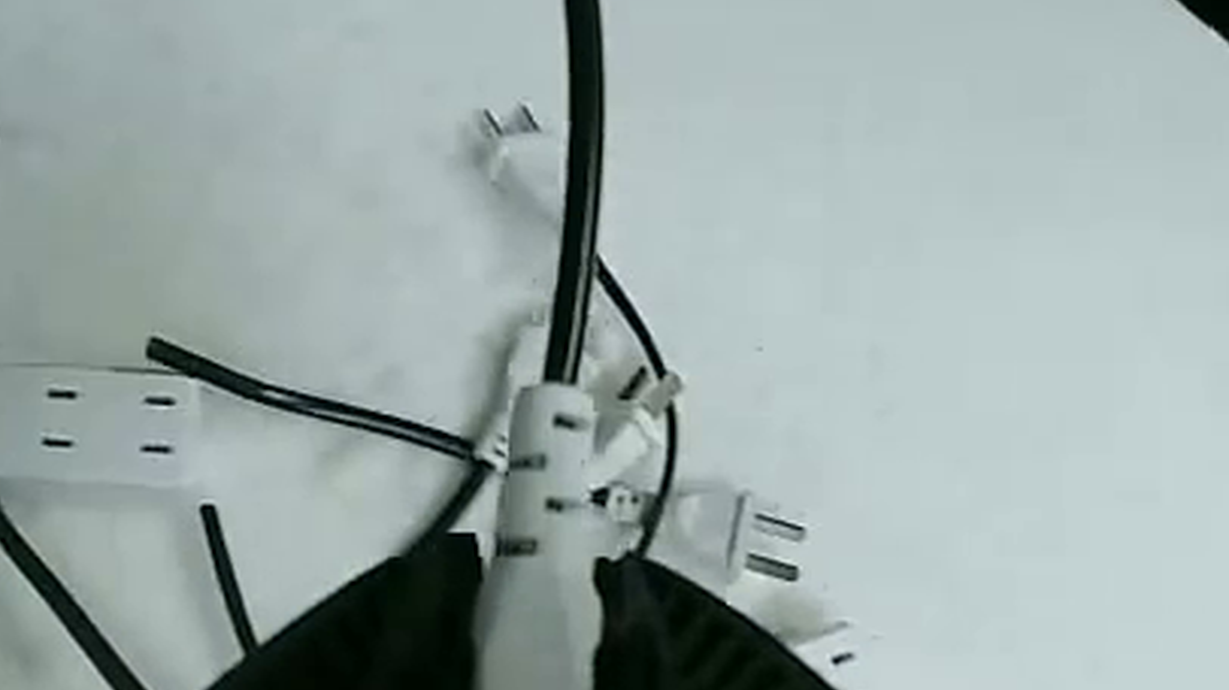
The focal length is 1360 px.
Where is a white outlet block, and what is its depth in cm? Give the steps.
Pixel: (92, 422)
Edge pixels: (84, 370), (84, 485)
Span in pixels = 485 - 370 = 115 px
True span: about 2.7 cm
Distance from the camera = focal length * true span / span in pixels = 1360 * 2.7 / 115 = 31.9 cm
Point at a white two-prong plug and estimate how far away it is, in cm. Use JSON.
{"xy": [703, 531], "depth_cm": 35.7}
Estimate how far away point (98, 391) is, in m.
0.319
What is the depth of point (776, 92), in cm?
42.1
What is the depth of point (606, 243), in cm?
38.6
